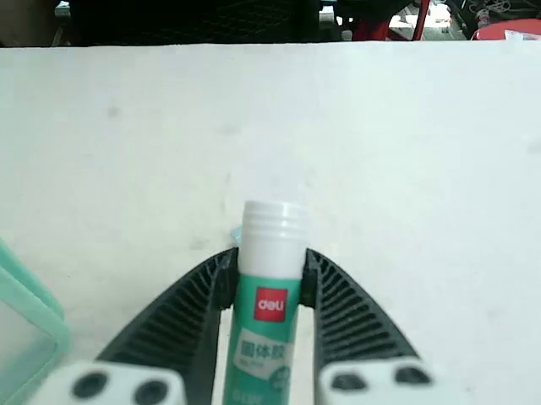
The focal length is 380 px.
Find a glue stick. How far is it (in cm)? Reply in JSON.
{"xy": [271, 278], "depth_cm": 12.2}
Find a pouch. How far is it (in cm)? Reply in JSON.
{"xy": [25, 337], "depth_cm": 23.5}
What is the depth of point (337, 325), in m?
0.096
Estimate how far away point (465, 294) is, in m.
0.269
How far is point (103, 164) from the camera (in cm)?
32.2
